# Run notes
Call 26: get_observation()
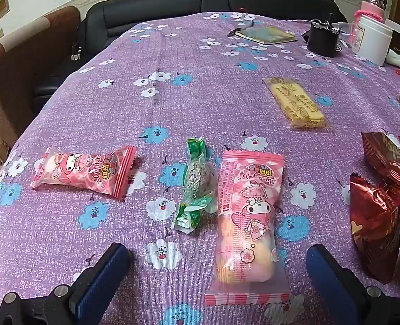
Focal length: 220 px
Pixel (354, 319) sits 4.4 centimeters from the camera.
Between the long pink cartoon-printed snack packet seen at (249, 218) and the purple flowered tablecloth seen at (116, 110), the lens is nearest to the long pink cartoon-printed snack packet.
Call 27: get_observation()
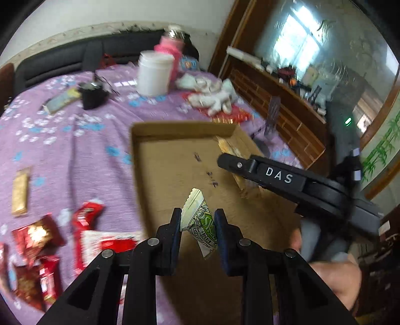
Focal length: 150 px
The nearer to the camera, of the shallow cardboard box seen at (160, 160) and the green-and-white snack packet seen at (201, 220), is the green-and-white snack packet.
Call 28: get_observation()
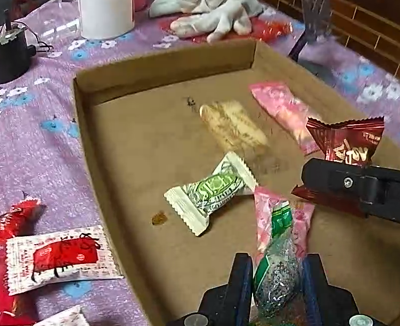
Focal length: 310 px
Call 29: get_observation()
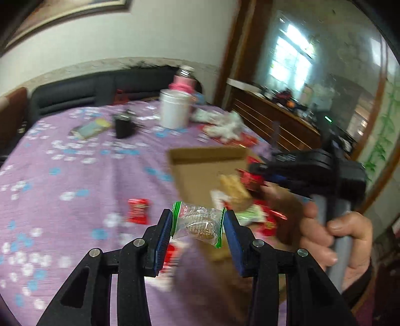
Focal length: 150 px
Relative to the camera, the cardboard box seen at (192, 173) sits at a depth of 30.8 centimeters.
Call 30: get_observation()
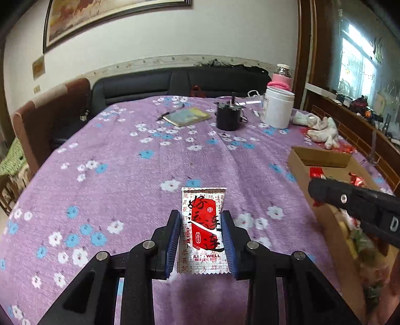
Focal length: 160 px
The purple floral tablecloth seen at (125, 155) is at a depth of 26.7 centimeters.
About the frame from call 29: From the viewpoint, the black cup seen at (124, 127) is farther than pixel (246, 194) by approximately 7.3 centimeters.
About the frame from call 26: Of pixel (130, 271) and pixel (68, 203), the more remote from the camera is pixel (68, 203).
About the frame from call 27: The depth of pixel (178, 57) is 35.5 centimeters.
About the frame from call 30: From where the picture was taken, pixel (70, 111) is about 102.2 centimeters away.
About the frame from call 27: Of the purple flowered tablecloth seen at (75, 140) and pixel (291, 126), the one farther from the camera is pixel (291, 126).
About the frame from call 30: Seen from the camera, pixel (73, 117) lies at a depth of 109.1 centimeters.
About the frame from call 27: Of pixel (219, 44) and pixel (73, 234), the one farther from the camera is pixel (219, 44).
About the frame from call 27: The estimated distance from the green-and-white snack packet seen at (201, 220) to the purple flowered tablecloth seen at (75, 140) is 24.6 centimeters.
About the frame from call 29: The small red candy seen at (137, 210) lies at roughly 20.7 centimeters from the camera.
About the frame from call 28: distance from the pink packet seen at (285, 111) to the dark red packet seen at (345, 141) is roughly 9.5 centimeters
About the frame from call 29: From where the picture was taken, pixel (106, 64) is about 103.6 centimeters away.
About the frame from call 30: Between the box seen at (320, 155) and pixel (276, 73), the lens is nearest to the box seen at (320, 155).
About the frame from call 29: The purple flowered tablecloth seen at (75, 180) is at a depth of 22.2 centimeters.
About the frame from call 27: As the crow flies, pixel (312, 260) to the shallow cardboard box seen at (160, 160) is 23.2 centimeters.
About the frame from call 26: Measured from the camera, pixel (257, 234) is 9.5 centimeters away.
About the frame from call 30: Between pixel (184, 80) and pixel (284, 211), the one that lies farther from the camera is pixel (184, 80).
